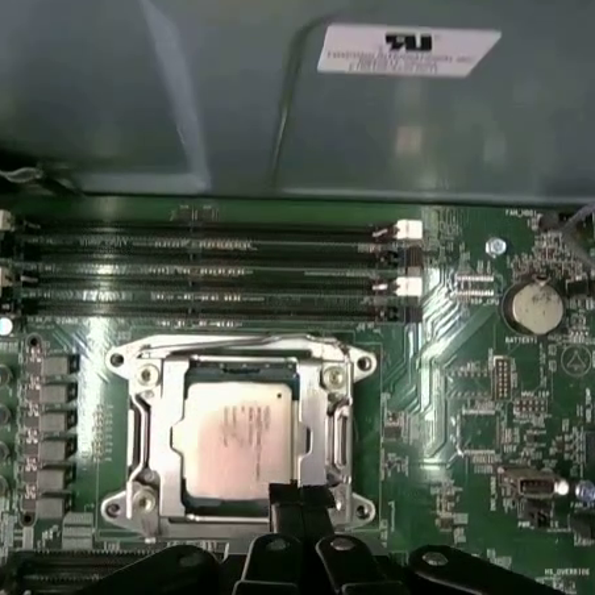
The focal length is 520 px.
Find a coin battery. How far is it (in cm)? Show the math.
Position in the image: (533, 308)
Endpoints: (502, 307), (564, 307)
Span in the image = 564 - 502 = 62 px
Real span ~ 2.3 cm
Distance from the camera = focal length * real span / span in the image = 520 * 2.3 / 62 = 19.3 cm
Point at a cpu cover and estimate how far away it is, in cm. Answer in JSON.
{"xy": [336, 435], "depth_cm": 19.3}
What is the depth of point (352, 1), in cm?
8.0
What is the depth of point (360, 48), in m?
0.094
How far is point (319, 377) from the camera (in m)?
0.194
